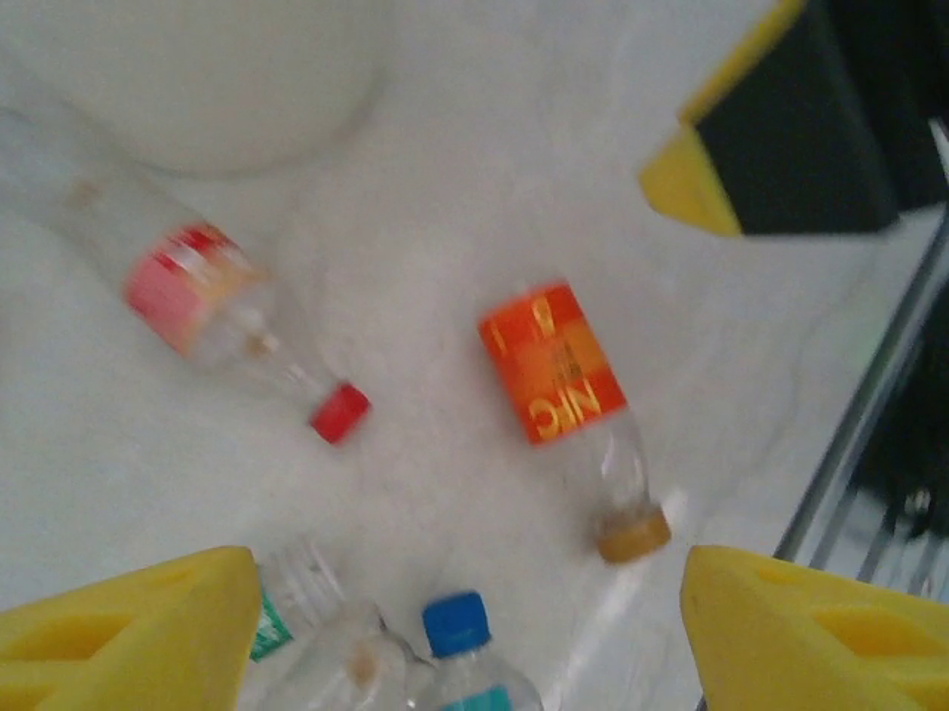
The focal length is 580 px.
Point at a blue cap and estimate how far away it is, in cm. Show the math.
Position in the image: (455, 618)
Edge pixels: (426, 633), (486, 615)
Apparent size = √((486 - 426)² + (633 - 615)²) = 63 px
Physical size ≈ 2.9 cm
Distance = focal length · physical size / apparent size = 580 · 2.9 / 63 = 26.7 cm
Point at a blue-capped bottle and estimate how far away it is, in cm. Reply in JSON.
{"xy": [476, 680], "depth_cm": 28.4}
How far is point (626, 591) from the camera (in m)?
0.33
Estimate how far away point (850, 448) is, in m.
0.38
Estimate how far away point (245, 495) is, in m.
0.31
